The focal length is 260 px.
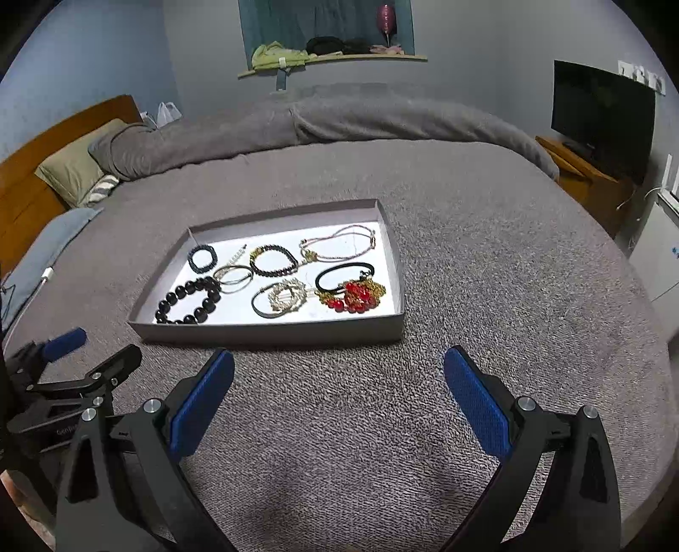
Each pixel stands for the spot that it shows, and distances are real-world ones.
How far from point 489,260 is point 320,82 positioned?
88.43 inches

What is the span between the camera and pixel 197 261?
1.121 ft

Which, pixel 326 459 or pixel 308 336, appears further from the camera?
pixel 308 336

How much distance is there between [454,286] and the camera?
0.802 ft

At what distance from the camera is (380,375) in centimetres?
19.5

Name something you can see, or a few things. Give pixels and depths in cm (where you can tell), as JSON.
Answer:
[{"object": "shallow grey tray", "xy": [271, 333], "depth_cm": 20.8}, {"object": "dark blue bead bracelet", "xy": [203, 258]}, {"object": "large black bead bracelet", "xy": [187, 300]}, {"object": "black hair tie", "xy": [343, 276]}, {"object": "silver bangle", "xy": [282, 300]}, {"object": "pink cord bracelet", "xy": [339, 247]}]

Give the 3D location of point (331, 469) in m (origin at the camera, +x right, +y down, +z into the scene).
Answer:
(-0.004, 0.140, 0.153)

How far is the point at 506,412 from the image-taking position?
0.201 ft

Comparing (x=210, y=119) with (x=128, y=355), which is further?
(x=210, y=119)

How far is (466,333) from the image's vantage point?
203mm

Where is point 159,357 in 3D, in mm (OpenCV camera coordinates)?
(-189, 85, 222)

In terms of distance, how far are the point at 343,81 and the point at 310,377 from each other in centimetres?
233.5

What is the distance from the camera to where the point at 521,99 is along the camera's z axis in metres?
1.284

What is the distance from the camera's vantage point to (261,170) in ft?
1.929

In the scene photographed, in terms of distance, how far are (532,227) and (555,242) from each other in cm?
4.5

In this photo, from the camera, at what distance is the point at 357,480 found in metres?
0.145

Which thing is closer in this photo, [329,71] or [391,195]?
[391,195]

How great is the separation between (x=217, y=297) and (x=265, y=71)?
91.62 inches
